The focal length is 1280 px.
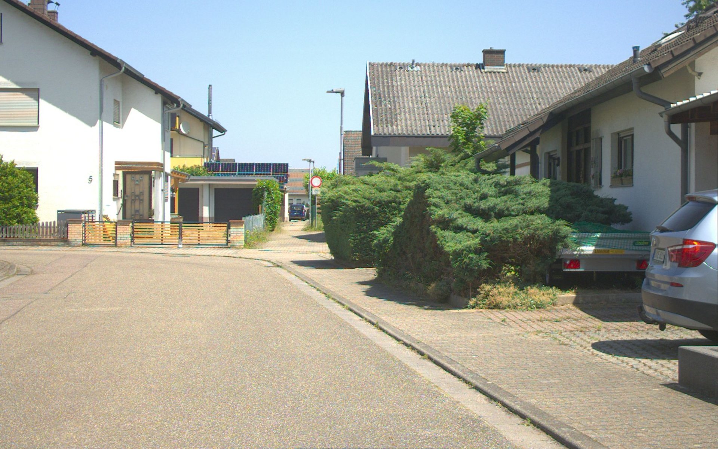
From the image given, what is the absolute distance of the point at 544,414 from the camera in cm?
955

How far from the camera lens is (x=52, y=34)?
148 ft

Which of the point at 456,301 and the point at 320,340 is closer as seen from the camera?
the point at 320,340

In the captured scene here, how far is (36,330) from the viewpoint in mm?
15344

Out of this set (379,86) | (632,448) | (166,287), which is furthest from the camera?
(379,86)

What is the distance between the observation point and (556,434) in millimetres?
8809

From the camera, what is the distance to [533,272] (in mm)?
19063

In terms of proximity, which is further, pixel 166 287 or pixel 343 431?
pixel 166 287

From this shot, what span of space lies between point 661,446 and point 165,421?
11.1 ft

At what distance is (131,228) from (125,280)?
17641 mm

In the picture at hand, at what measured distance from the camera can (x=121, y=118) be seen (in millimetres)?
47362

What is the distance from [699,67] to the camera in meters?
18.3

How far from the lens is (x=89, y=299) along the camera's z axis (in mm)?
20033

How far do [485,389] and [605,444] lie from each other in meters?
2.69

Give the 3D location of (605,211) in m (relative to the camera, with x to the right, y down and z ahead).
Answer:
(4.06, -0.14, 20.92)

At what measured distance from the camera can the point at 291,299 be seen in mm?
20484

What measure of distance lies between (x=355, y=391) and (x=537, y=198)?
1093 centimetres

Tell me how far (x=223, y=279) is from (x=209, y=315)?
7.69 meters

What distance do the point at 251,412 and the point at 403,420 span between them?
1.14 m

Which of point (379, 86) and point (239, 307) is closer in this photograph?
point (239, 307)

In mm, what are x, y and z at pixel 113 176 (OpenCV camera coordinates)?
(-8641, -1558, 45634)

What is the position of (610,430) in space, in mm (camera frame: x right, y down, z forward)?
(1734, 1429, 8743)

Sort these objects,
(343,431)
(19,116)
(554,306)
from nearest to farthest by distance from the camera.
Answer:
(343,431) < (554,306) < (19,116)
